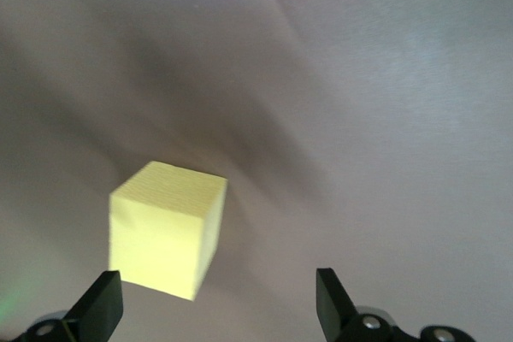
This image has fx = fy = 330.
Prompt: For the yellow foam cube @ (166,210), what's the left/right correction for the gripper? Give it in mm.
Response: Just about 33 mm to the left.

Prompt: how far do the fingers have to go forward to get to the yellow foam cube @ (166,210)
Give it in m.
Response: 0.033 m.

